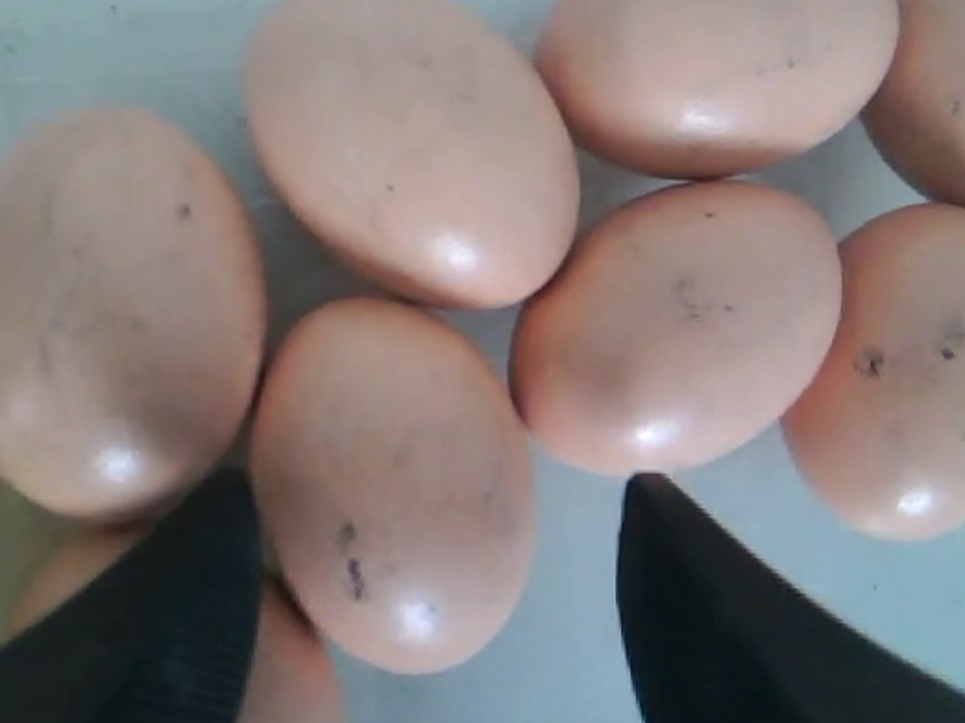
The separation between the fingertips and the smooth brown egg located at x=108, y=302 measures 52 mm.
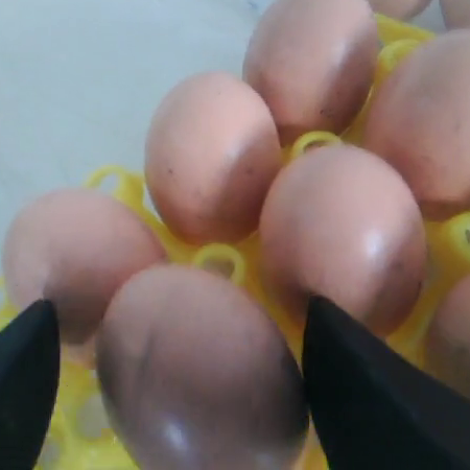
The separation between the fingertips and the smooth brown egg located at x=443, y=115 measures 84 mm.
